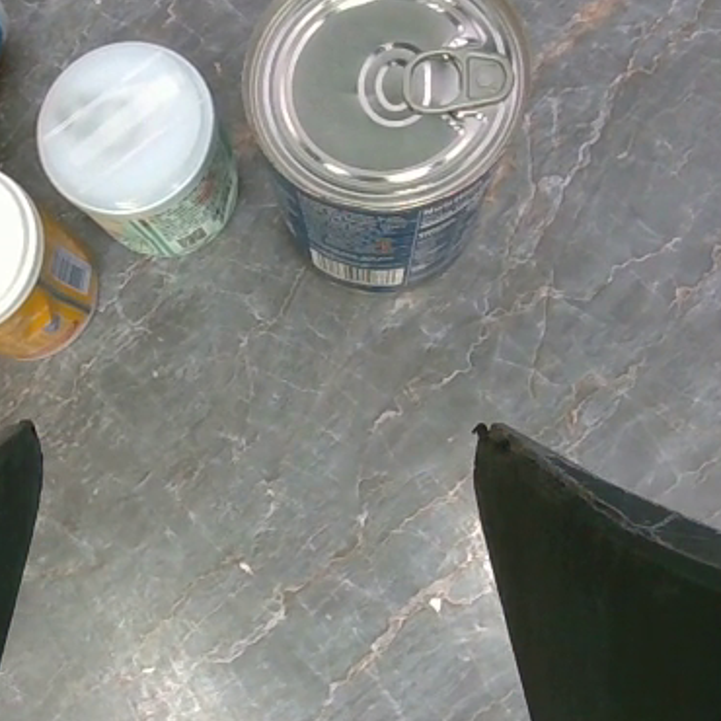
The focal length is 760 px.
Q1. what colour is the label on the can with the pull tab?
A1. Dark blue

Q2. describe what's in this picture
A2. A wrist-camera view of dark gripper fingers over a grey veined stone-look surface, with a blue pull-tab can, a pale green white-lidded container and a partly visible orange one near the top.

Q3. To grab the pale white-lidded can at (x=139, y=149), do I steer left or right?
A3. left

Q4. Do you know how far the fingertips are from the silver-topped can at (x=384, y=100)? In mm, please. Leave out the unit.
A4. 131

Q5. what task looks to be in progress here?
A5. Probably picking up or arranging containers

